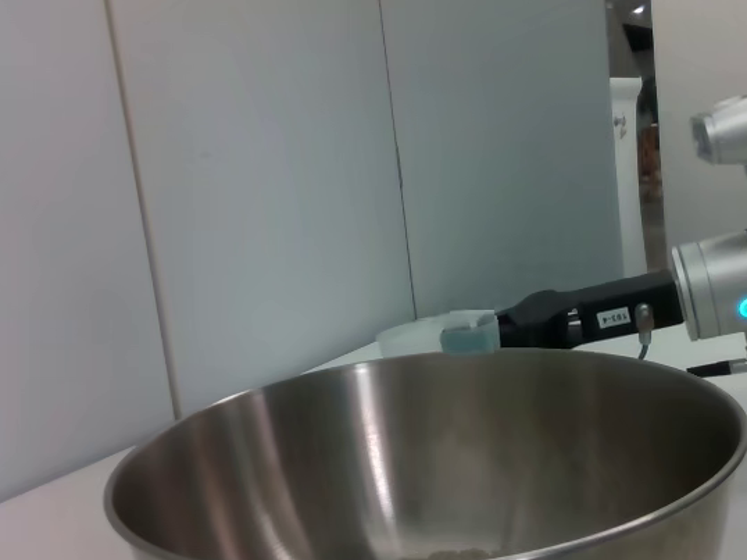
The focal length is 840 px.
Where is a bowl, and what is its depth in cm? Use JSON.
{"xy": [420, 493], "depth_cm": 39.9}
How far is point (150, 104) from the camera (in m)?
0.67
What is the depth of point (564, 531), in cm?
37.4
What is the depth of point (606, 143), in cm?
135.9
